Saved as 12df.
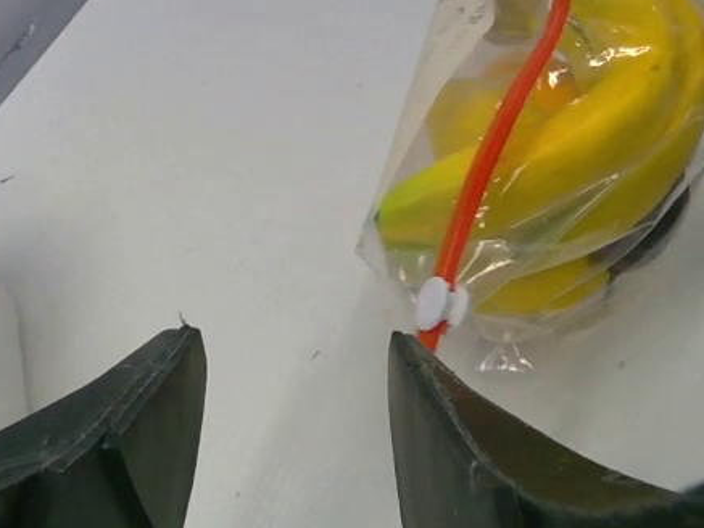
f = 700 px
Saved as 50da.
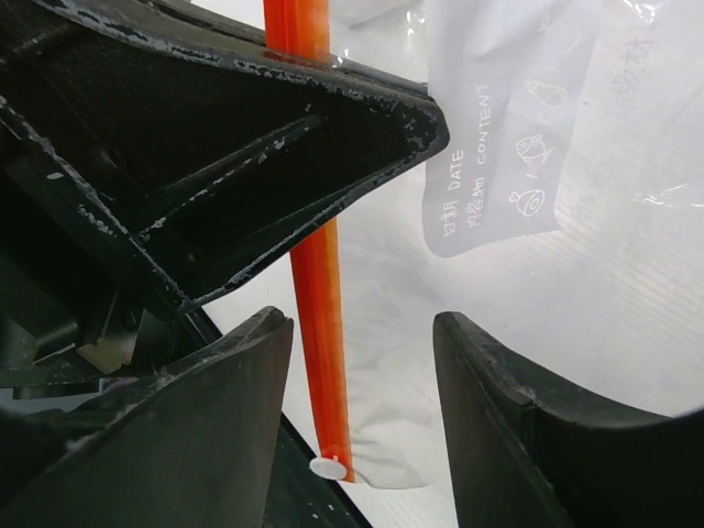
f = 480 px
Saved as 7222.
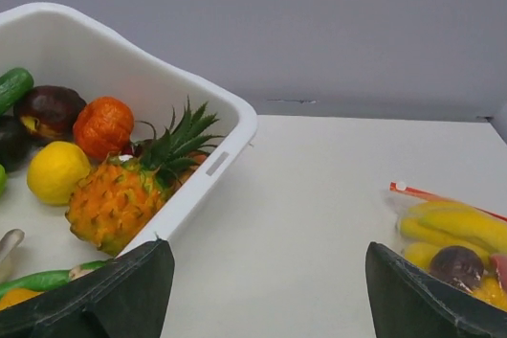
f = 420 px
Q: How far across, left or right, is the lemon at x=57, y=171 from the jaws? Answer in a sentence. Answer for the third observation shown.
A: The sideways correction needed to align the end effector with the lemon at x=57, y=171 is 9.5 in to the left.
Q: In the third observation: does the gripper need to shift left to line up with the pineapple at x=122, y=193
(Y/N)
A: Y
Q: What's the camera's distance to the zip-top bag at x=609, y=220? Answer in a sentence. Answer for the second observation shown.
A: Measured from the camera, the zip-top bag at x=609, y=220 is 11.1 in away.
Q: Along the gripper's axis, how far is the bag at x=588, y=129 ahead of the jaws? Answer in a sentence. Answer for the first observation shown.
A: Moving straight along its axis, the tool tip reaches the level of the bag at x=588, y=129 after 4.2 in.
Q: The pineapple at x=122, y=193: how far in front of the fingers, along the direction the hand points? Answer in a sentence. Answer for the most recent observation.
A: The pineapple at x=122, y=193 lies ahead of the gripper tips, along the gripper axis, by 7.1 in.
